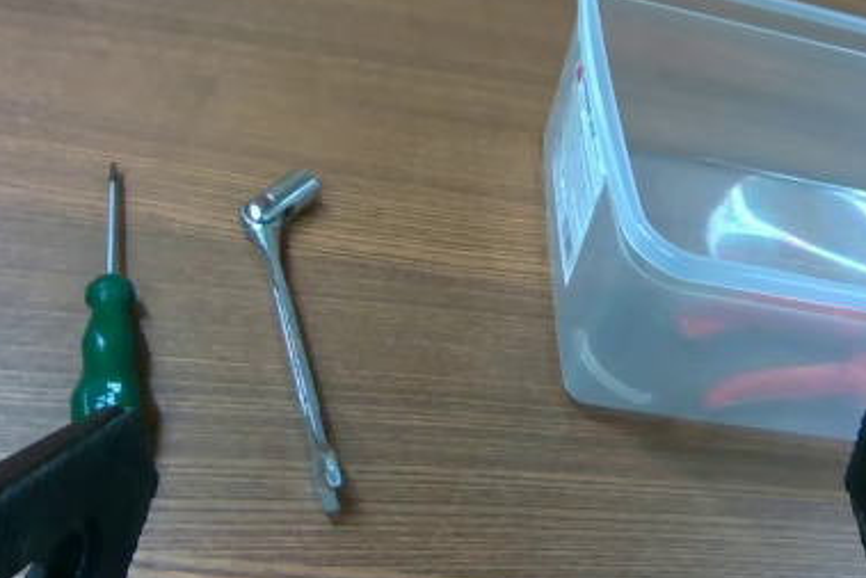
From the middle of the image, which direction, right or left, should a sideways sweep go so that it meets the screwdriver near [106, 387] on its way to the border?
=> left
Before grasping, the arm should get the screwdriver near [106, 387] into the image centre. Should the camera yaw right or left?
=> left
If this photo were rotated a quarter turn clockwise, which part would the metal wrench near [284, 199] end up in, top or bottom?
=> top
